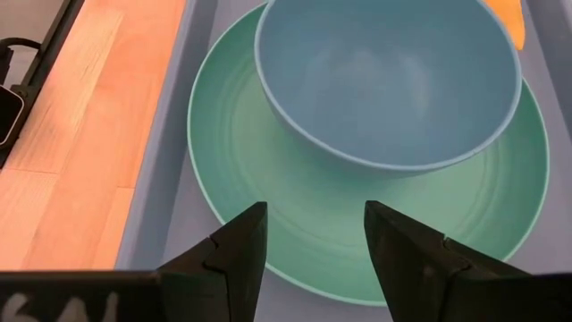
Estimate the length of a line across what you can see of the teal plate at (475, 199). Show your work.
Actual size ~ 22.4 cm
Opposite edges: (188, 120), (534, 221)
Size in pixels = sqrt((534 - 188)**2 + (221 - 120)**2) = 360 px
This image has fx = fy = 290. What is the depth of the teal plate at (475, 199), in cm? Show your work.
Depth = focal length * actual size / size in pixels = 290 * 22.4 / 360 = 18.0 cm
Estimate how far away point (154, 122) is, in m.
0.211
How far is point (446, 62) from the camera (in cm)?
19.6
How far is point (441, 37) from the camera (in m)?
0.193
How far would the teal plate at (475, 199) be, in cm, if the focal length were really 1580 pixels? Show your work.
Depth = focal length * actual size / size in pixels = 1580 * 22.4 / 360 = 98.3 cm
